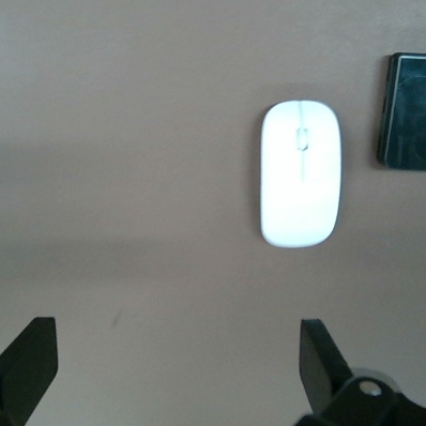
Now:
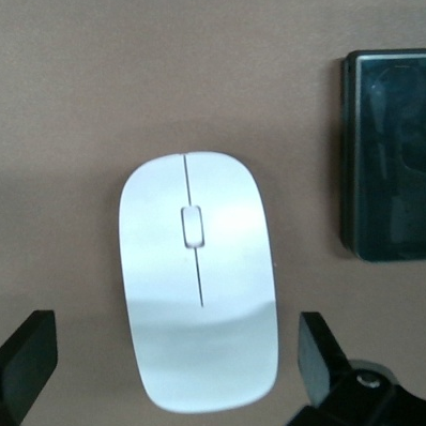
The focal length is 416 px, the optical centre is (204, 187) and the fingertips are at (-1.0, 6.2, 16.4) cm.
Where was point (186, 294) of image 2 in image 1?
[294, 174]
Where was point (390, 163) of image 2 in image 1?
[410, 116]
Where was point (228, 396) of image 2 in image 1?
[308, 236]
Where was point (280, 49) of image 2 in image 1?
[356, 47]
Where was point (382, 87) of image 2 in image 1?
[411, 74]
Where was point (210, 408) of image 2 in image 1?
[297, 242]
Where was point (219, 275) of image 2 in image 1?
[313, 166]
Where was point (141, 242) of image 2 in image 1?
[273, 143]
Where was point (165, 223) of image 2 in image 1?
[287, 135]
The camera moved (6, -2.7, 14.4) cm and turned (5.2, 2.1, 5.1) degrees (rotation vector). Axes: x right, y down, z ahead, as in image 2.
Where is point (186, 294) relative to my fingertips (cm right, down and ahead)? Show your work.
Match in image 1: (294, 174)
Lens distortion: small
With the camera's turn undone = (294, 174) rotated by (-5.2, -2.1, -5.1) degrees = (278, 204)
Shift in x = 278 - 186 = 92 px
Pixels from centre = 278 - 204 = 74 px
Depth = (focal length * move right - pixels from centre * move ahead) / shift = (416 * 6 - 74 * 14.4) / 92 = (2496 - 1065.6) / 92 = 1430.4 / 92 = 15.5 cm
Right of the camera = (x - centre x) * depth / focal length = (186 - 204) * 15.5 / 416 = -0.7 cm
Down from the camera = (y - centre y) * depth / focal length = (294 - 187) * 15.5 / 416 = 4.0 cm
From the fingertips = (right, down, depth) - fingertips = (-0.7, 4.0, 15.5) - (-1.0, 6.2, 16.4) = (0.3, -2.2, -0.9) cm
Between the fingers? no
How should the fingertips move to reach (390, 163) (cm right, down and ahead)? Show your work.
Match in image 1: (410, 116)
Lens distortion: small
With the camera's turn undone = (410, 116) rotated by (-5.2, -2.1, -5.1) degrees = (384, 138)
Shift in y = 138 - 163 = -25 px
Pixels from centre = 138 - 187 = -49 px
Depth = (focal length * move down - pixels from centre * move ahead) / shift = (416 * (-2.7) - (-49) * 14.4) / (-25) = (-1123.2 - (-705.6)) / (-25) = -417.6 / (-25) = 16.7 cm
Right of the camera = (x - centre x) * depth / focal length = (390 - 204) * 16.7 / 416 = 7.5 cm
Down from the camera = (y - centre y) * depth / focal length = (163 - 187) * 16.7 / 416 = -1.0 cm
From the fingertips = (right, down, depth) - fingertips = (7.5, -1.0, 16.7) - (-1.0, 6.2, 16.4) = (8.5, -7.2, 0.3) cm
Between the fingers? no
